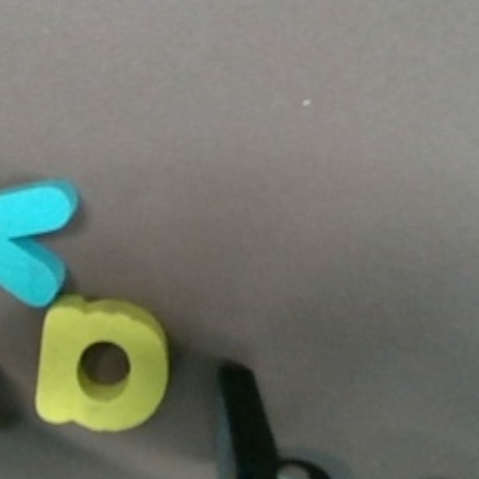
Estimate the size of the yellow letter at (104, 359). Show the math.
Real span ≈ 2.5 cm
Endpoints: (98, 430), (109, 302)
Span in the image = √((109 - 98)² + (430 - 302)²) = 128 px
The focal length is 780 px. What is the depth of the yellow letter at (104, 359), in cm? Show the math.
Distance from the camera = focal length · real span / span in the image = 780 · 2.5 / 128 = 15.2 cm
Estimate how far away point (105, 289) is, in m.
0.155
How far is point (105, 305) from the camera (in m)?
0.152
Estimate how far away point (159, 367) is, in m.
0.149
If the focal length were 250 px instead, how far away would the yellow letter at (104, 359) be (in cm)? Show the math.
Distance from the camera = focal length · real span / span in the image = 250 · 2.5 / 128 = 4.9 cm
